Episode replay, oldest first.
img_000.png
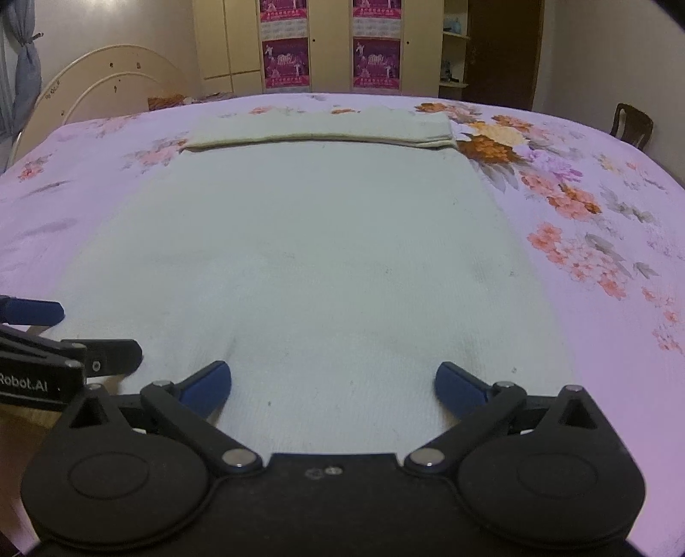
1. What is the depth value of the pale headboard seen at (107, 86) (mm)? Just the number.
1141
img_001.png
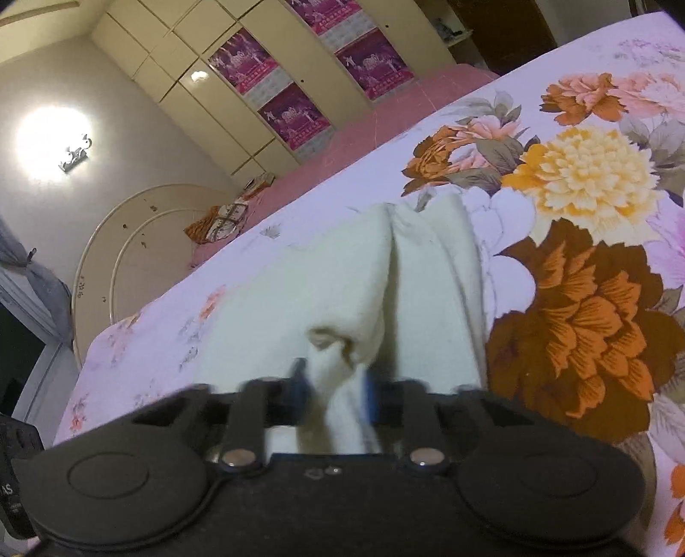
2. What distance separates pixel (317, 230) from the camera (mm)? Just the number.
339
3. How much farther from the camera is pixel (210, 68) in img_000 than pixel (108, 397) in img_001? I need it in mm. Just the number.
1603
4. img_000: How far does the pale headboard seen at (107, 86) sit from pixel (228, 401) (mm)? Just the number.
1993
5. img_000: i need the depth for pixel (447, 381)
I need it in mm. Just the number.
119
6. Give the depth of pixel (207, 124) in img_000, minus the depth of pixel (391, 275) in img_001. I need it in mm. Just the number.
319
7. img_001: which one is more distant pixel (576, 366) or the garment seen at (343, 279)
garment seen at (343, 279)
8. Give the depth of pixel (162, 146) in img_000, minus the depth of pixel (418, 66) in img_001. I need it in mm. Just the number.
-1394
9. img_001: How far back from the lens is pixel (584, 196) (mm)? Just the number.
139
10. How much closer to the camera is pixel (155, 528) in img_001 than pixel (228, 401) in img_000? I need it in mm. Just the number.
100
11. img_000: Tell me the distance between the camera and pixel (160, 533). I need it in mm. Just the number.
33
